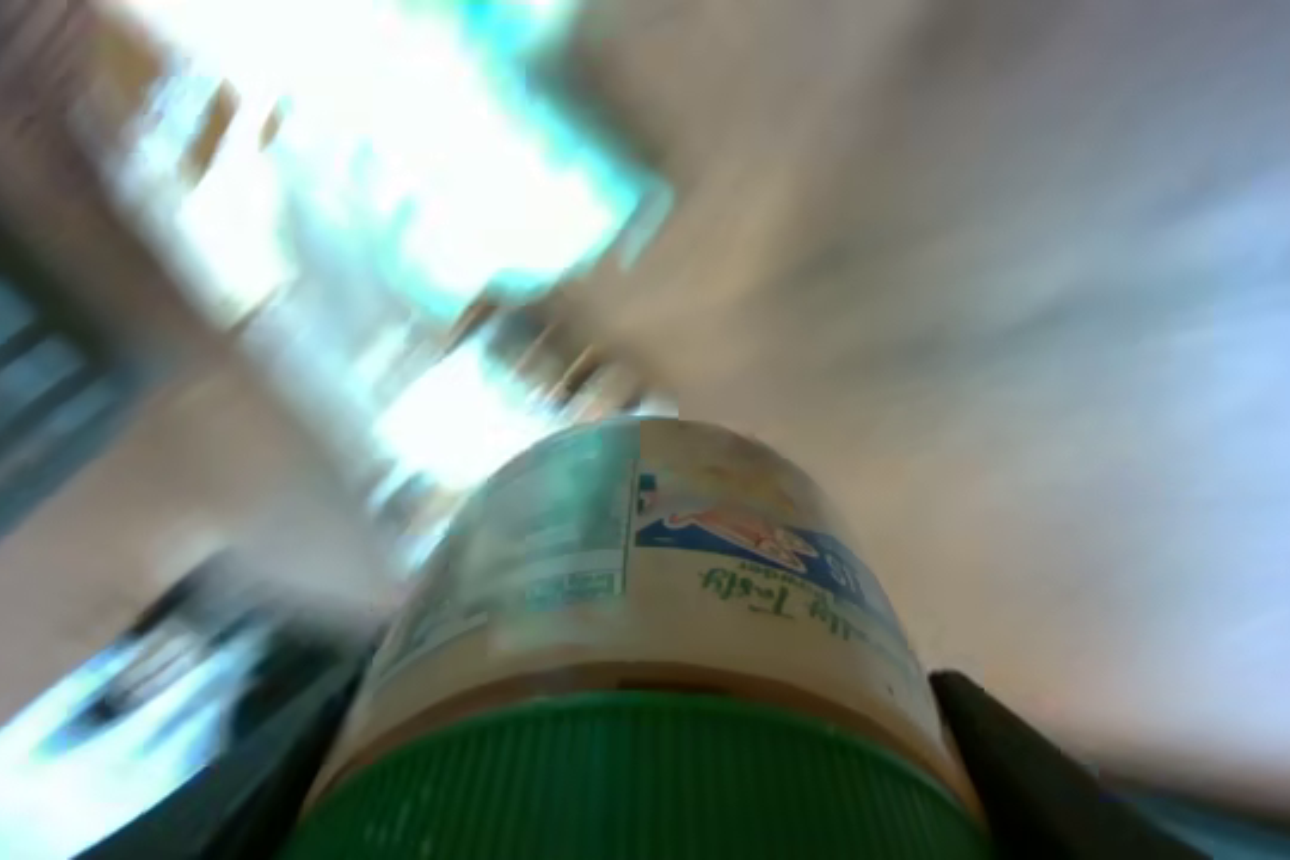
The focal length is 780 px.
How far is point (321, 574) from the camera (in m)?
0.578
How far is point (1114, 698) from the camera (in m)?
0.233
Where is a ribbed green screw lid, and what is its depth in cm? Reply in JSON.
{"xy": [596, 775], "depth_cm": 5.8}
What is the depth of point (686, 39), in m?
0.162
